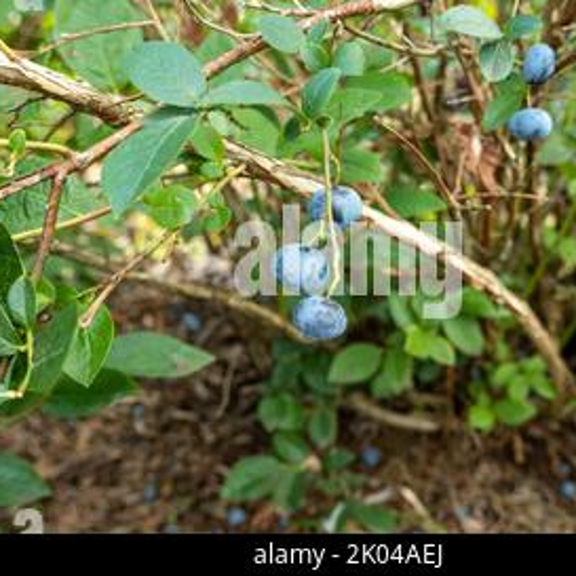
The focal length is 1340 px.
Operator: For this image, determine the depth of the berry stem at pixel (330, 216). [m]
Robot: Its depth is about 0.345 m.
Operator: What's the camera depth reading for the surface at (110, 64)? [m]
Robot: Close to 0.419 m.
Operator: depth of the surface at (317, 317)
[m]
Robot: That's 0.347 m.
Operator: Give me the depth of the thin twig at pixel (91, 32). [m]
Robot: Estimated at 0.375 m.
